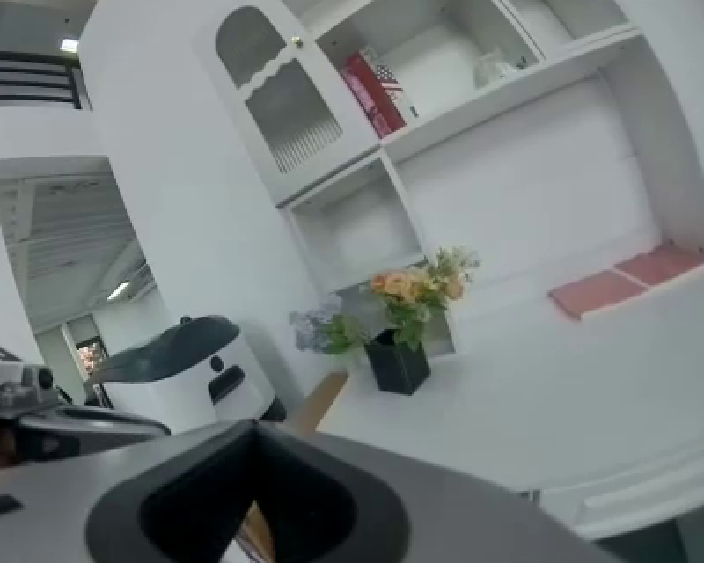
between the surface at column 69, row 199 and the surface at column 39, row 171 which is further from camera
the surface at column 69, row 199

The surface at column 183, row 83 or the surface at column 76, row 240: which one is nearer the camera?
the surface at column 183, row 83

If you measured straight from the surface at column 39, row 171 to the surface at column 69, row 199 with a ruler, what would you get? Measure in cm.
roughly 80.0 cm

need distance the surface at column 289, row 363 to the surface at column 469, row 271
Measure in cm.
roughly 82.8 cm

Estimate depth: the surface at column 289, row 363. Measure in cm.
roughly 108.7 cm

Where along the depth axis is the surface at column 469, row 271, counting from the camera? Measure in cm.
roughly 52.9 cm

